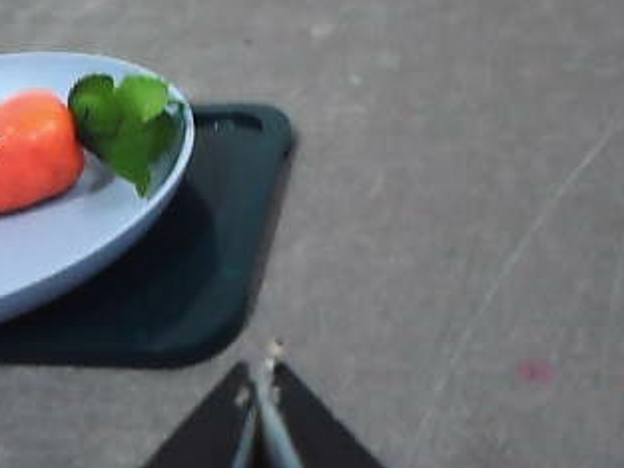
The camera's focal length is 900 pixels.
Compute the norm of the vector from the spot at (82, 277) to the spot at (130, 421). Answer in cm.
5.4 centimetres

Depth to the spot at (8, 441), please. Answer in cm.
27.3 centimetres

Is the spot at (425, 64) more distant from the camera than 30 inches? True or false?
false

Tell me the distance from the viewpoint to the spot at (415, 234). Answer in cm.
33.7 centimetres

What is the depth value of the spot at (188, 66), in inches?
18.3 inches

